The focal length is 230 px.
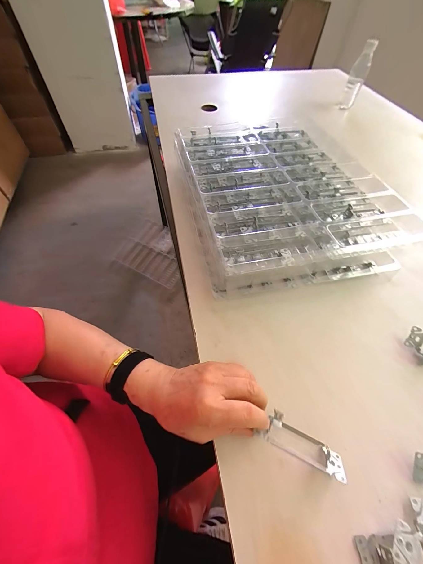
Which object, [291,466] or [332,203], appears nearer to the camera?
[291,466]

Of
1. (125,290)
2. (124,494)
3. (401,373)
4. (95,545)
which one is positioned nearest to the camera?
(95,545)

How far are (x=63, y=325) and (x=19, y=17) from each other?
2388 millimetres

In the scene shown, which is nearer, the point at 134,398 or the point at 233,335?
the point at 134,398

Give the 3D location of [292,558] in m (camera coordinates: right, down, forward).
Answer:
(0.078, 0.269, 0.229)

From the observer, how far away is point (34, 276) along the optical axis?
4.115 ft

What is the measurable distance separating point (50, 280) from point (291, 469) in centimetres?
142.7

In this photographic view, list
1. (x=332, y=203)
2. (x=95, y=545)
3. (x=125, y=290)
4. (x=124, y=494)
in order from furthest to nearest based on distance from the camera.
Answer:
(x=125, y=290), (x=332, y=203), (x=124, y=494), (x=95, y=545)

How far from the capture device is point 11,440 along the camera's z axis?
0.550 ft

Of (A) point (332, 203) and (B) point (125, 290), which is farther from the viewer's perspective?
(B) point (125, 290)

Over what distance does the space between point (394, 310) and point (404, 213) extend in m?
0.158

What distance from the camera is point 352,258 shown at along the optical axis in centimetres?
36.2

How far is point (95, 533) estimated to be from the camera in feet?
0.768

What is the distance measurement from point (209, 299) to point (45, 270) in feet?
4.313

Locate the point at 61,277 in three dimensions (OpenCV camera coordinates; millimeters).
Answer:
(-853, -30, 1281)

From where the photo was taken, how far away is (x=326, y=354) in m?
0.348

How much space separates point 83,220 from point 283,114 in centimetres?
135.3

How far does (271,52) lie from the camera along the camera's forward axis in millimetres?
1797

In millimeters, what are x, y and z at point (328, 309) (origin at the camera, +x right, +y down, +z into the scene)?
(191, 44, 383)

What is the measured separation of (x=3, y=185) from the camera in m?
1.309

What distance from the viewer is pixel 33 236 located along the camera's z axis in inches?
56.28

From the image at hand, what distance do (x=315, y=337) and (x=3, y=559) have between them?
1.217ft

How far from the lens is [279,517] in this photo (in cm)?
24.4
